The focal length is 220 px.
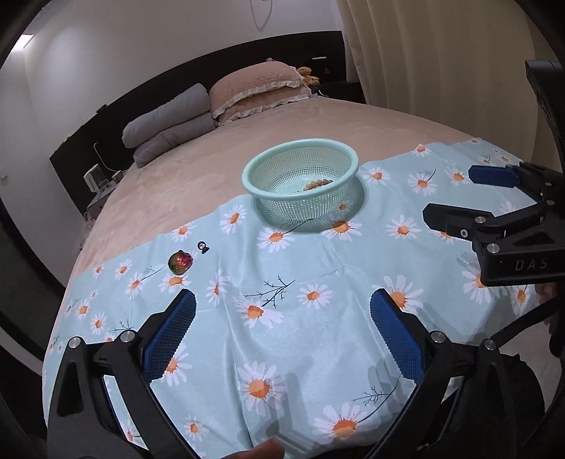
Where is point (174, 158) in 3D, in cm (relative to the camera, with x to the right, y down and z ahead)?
(-55.1, -36.7, 98.0)

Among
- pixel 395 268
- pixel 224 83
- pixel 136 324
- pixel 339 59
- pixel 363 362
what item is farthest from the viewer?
pixel 339 59

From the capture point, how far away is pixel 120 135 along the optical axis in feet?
4.35

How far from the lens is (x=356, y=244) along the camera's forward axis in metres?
0.30

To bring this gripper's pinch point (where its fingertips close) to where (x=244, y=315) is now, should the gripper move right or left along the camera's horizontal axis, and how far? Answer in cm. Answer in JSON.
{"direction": "left", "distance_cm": 4.6}

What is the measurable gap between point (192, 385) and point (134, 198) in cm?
78.4

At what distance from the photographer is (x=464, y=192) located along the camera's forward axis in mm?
303

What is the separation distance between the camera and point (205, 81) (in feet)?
4.46

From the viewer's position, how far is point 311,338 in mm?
214

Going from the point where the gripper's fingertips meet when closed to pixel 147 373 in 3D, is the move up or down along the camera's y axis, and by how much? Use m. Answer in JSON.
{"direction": "down", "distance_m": 0.018}

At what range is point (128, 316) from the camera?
0.29 m

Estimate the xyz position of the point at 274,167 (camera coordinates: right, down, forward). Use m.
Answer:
(-0.015, -0.133, 0.453)

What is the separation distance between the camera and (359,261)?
27.7 cm

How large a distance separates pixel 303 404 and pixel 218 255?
0.26m

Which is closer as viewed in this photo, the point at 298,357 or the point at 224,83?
the point at 298,357

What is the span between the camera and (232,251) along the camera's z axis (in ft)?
1.11

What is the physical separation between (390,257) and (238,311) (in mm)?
212

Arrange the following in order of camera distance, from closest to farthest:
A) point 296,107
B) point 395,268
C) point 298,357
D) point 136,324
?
point 298,357 → point 395,268 → point 136,324 → point 296,107

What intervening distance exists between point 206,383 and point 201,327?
0.258 feet

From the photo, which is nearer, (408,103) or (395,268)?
(395,268)

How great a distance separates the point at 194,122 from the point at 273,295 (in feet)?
4.32

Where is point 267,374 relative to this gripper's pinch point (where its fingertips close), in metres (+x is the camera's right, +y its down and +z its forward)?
(-0.014, 0.117, 0.061)

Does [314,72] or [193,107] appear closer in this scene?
[193,107]

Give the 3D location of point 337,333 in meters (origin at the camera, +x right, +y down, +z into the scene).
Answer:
(0.060, 0.112, 0.211)

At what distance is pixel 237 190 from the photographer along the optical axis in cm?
49.3

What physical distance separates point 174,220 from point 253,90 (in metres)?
1.16

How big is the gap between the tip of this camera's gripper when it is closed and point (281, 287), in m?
0.15
